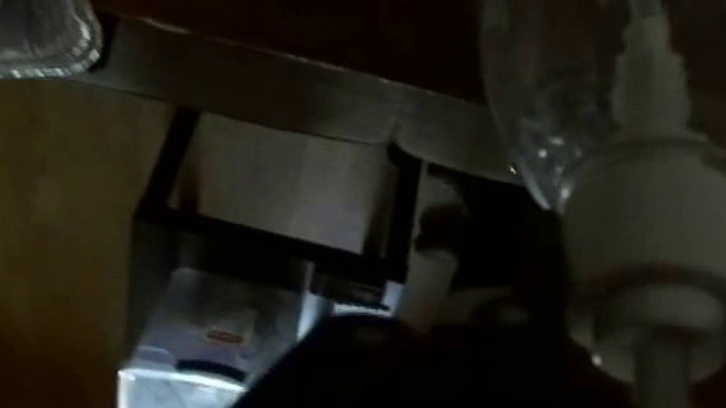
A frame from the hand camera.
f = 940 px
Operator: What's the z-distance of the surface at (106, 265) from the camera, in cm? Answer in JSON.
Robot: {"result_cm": 281}
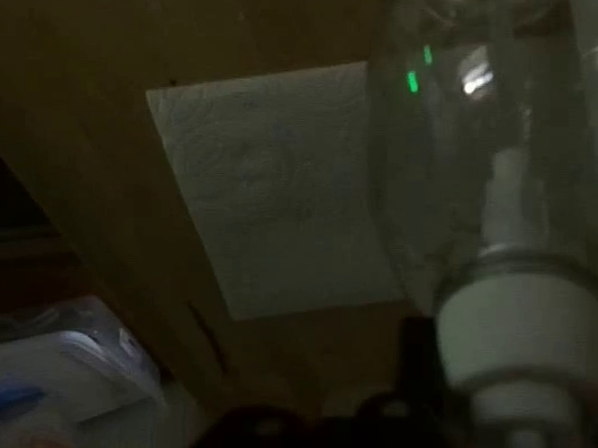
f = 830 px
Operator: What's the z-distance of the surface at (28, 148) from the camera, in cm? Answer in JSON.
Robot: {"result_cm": 41}
